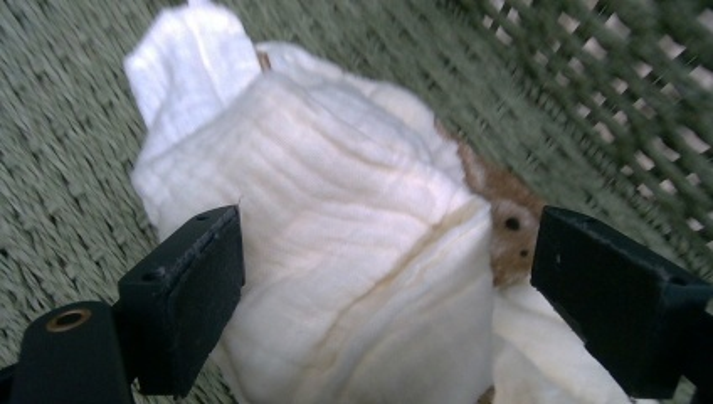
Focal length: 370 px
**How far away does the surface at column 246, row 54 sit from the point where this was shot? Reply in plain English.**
The surface at column 246, row 54 appears at a camera distance of 13.0 centimeters.

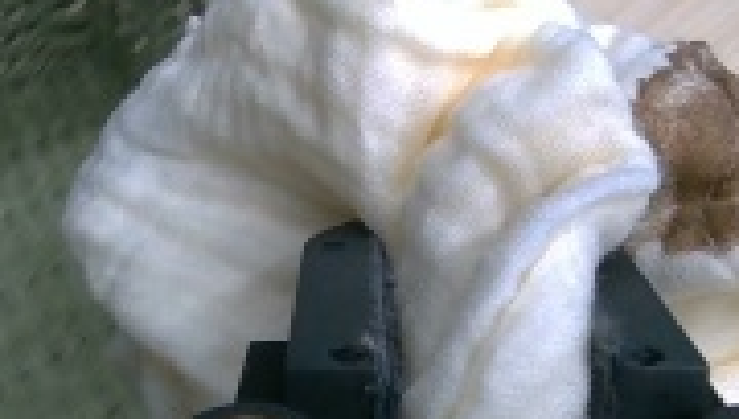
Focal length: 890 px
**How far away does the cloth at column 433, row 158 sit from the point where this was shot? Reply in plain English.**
The cloth at column 433, row 158 appears at a camera distance of 9.8 centimeters.

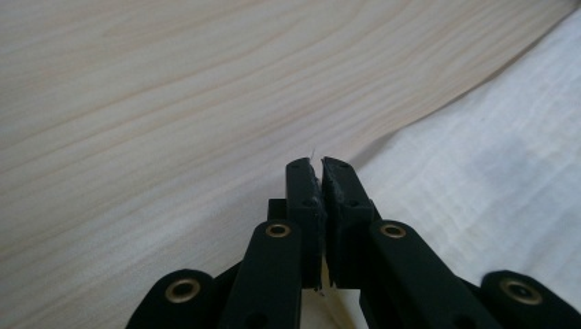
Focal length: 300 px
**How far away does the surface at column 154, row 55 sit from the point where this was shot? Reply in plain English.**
The surface at column 154, row 55 appears at a camera distance of 16.7 centimeters.

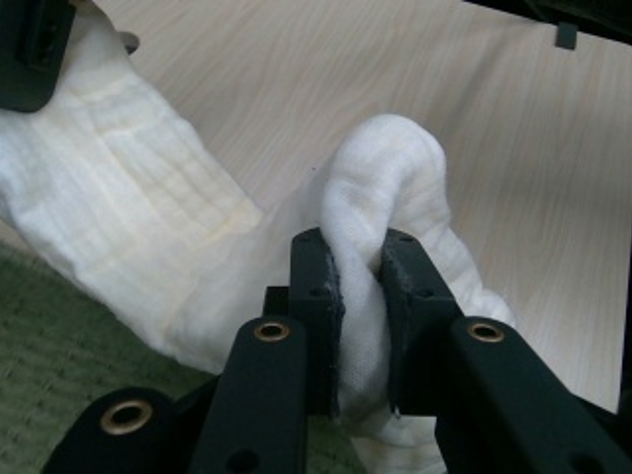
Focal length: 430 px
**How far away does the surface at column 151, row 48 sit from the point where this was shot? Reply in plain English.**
The surface at column 151, row 48 appears at a camera distance of 44.7 centimeters.

